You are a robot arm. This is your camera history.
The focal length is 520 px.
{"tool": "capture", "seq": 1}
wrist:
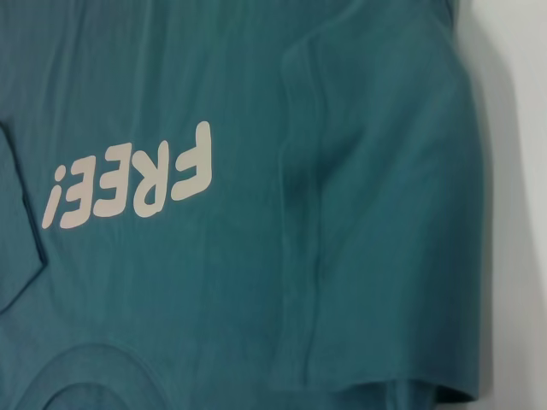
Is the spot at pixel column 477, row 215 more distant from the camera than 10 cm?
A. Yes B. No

A.

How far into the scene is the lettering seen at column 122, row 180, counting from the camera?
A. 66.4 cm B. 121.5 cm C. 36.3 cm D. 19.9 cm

C.

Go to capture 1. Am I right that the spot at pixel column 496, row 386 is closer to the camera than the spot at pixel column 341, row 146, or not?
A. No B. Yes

B.

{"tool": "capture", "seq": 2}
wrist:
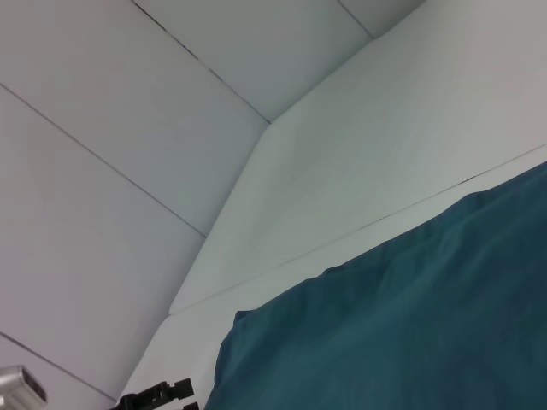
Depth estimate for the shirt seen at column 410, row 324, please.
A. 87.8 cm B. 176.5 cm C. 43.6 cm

C.

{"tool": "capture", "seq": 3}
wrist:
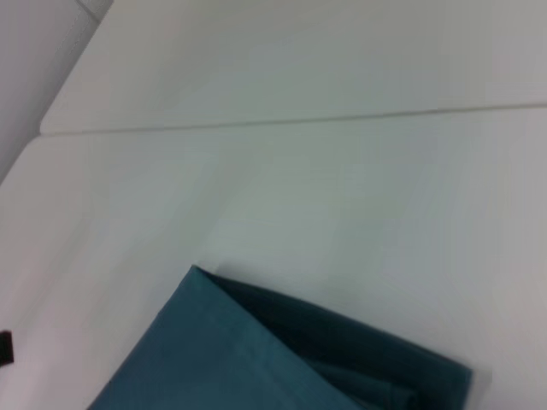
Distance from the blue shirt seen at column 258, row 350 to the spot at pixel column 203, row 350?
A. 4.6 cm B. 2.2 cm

A.

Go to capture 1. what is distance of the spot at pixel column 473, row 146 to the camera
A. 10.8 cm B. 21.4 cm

B.

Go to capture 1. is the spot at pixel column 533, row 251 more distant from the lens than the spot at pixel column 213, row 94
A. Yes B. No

B.

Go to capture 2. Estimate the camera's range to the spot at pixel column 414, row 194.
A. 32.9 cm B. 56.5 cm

B.

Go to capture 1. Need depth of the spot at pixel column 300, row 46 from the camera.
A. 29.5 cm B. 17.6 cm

A.

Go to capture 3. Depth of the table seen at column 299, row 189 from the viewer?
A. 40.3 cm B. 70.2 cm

A.

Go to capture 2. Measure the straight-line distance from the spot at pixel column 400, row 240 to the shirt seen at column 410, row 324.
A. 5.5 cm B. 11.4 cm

B.

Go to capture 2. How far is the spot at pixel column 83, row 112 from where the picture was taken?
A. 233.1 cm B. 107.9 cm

B.

